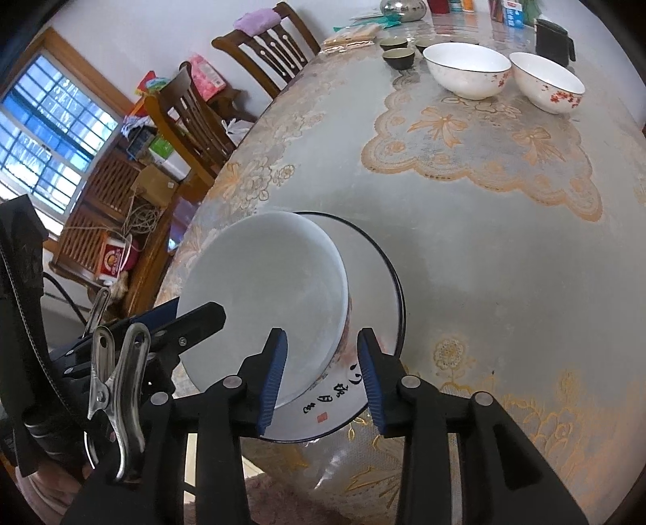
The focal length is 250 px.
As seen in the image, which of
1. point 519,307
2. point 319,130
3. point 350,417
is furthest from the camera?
point 319,130

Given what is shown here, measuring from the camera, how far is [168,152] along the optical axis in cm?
120.5

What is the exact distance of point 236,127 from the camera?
1.315 m

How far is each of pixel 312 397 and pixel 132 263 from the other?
1677 mm

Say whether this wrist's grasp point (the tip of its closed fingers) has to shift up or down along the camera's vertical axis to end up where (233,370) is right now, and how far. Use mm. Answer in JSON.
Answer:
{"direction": "down", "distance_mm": 30}

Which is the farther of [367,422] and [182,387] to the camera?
[182,387]

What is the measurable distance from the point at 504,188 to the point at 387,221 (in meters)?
0.128

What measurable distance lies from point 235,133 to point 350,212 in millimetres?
1435

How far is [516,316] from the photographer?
0.490 ft

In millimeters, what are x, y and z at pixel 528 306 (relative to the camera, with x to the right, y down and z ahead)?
(163, 28, 147)

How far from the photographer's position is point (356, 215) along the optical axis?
24.0cm

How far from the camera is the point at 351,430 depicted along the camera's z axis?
168mm

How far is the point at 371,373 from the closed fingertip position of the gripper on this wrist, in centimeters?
4.2

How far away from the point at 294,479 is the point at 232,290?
0.180 metres

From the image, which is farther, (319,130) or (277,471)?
(319,130)

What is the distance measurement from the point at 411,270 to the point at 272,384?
152 mm

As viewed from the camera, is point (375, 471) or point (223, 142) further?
point (223, 142)

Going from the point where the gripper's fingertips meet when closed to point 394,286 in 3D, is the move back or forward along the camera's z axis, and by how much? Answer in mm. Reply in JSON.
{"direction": "forward", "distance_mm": 22}

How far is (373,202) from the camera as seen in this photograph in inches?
9.34

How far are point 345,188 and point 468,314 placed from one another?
176 millimetres

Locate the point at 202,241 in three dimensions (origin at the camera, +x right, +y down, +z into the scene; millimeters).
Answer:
(-176, -43, 326)

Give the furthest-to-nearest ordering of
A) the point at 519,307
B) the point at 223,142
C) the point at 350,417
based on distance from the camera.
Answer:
the point at 223,142
the point at 519,307
the point at 350,417

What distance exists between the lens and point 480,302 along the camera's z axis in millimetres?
166

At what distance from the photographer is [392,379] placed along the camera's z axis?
0.082 meters

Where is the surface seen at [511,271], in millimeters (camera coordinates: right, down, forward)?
(154, 0, 162)

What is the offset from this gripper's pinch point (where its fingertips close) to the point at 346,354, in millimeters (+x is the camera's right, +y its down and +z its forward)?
(15, 23, 40)

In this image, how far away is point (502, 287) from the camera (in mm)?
162
